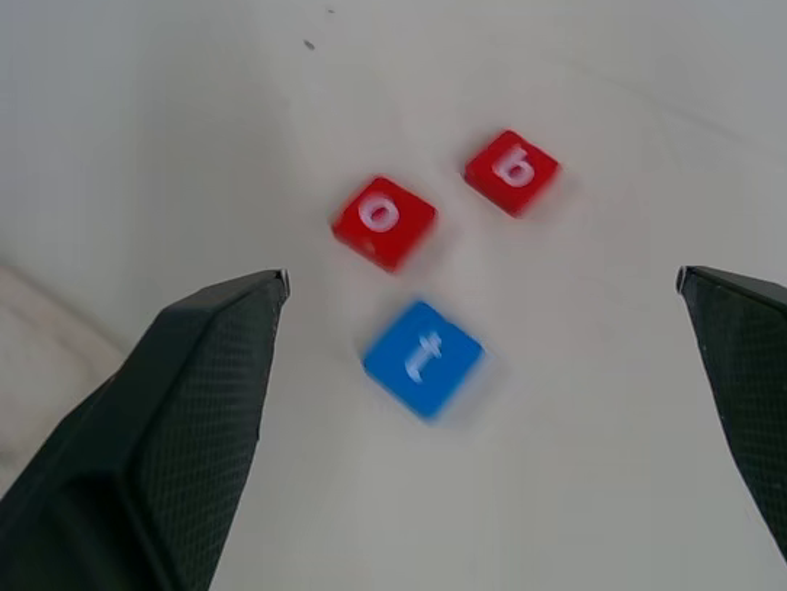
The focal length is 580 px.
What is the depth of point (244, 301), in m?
0.084
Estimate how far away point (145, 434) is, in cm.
5.8
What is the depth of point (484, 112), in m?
0.286
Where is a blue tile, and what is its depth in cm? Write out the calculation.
Pixel: (421, 359)
Edges: (393, 393), (451, 322)
Apparent size = √((451 − 393)² + (393 − 322)²) = 92 px
Actual size ≈ 3.3 cm
Distance = focal length × actual size ÷ apparent size = 580 × 3.3 ÷ 92 = 20.8 cm
